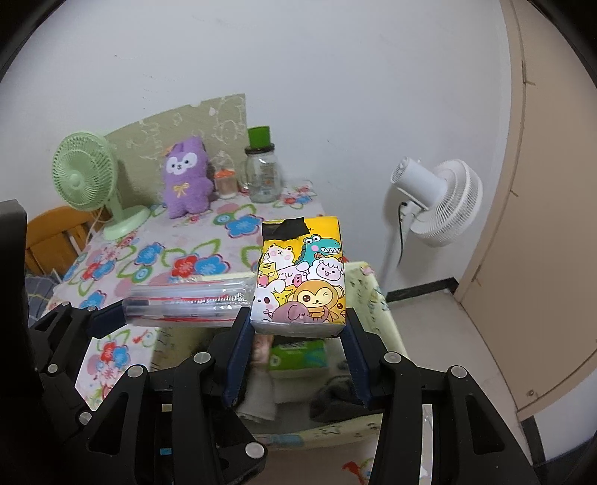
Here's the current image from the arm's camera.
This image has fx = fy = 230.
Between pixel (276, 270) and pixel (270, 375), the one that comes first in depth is pixel (276, 270).
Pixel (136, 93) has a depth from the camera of 411mm.
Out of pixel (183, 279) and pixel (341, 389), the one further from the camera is pixel (183, 279).
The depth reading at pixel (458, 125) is 579mm.
